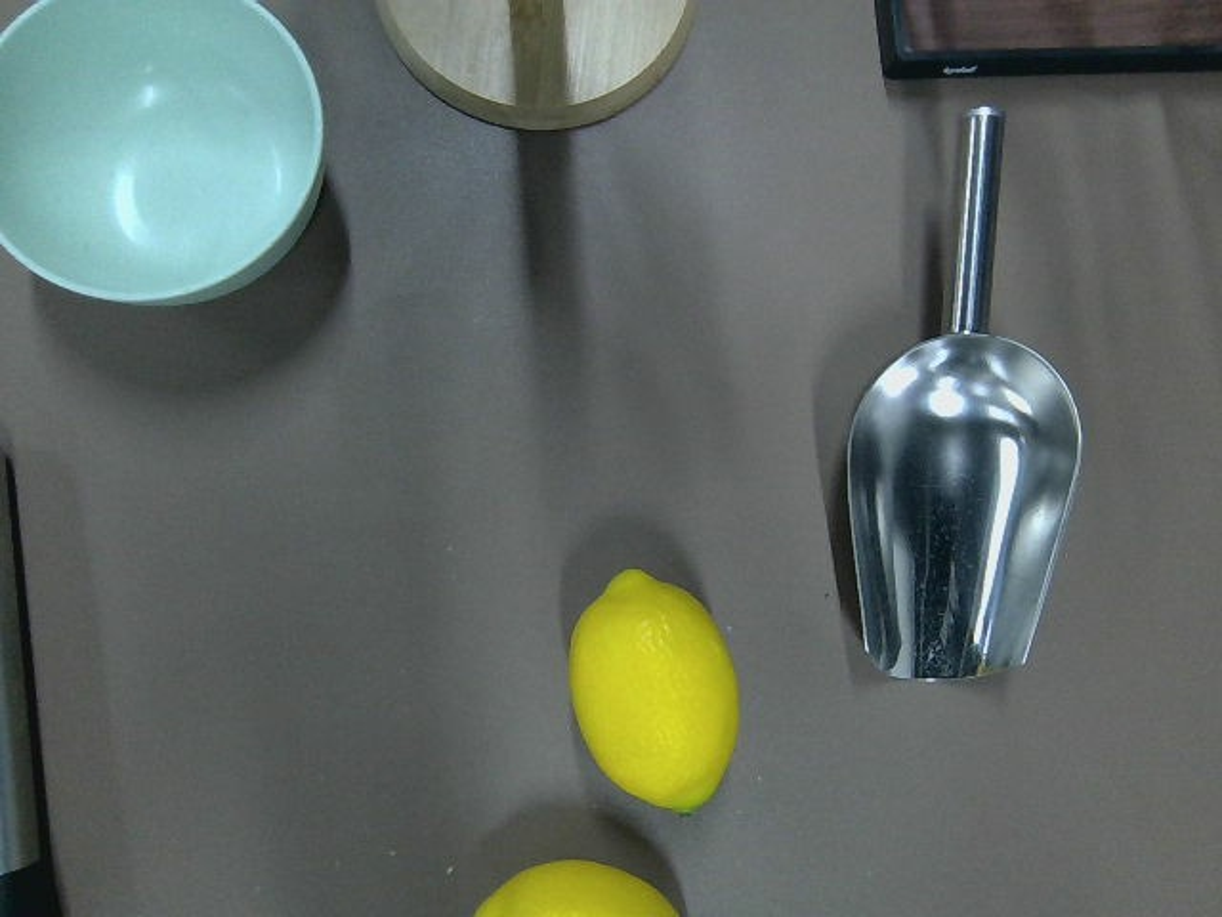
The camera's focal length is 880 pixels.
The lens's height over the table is 38.6 centimetres.
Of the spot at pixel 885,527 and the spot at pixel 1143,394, the spot at pixel 1143,394 is lower.
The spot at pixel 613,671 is 5.6 centimetres above the table.
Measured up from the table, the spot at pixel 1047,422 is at 4.0 centimetres.
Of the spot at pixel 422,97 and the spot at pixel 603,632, the spot at pixel 603,632 is higher.
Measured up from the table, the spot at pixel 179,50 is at 2.8 centimetres.
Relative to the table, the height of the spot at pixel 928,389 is 3.5 centimetres.
